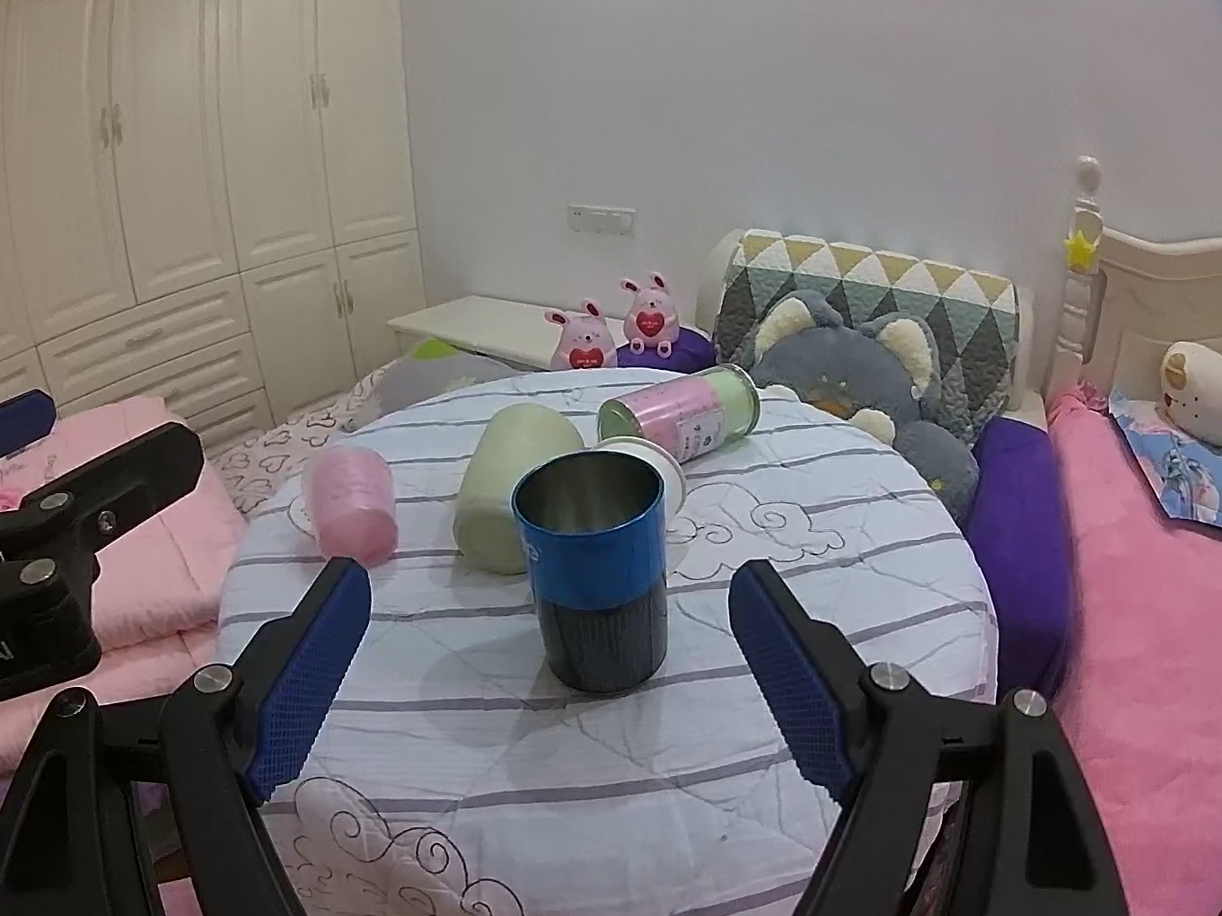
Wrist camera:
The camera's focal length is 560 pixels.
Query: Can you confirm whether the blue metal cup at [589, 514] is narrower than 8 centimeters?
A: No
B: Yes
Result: B
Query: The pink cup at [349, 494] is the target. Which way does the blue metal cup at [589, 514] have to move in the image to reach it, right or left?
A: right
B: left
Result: B
